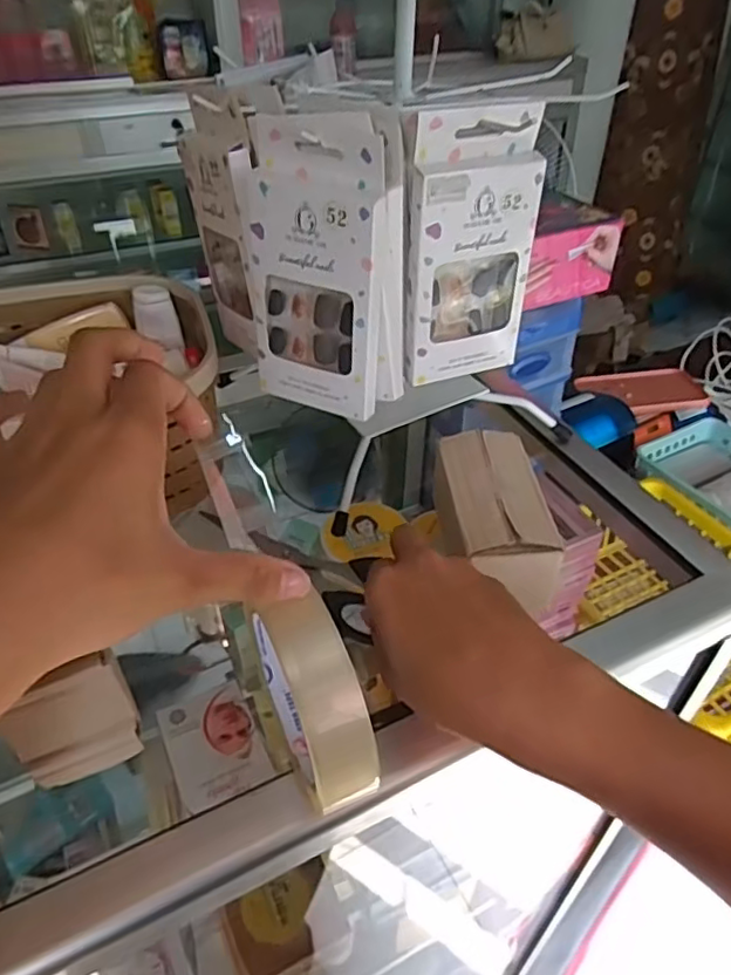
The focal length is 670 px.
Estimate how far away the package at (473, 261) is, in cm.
36.0
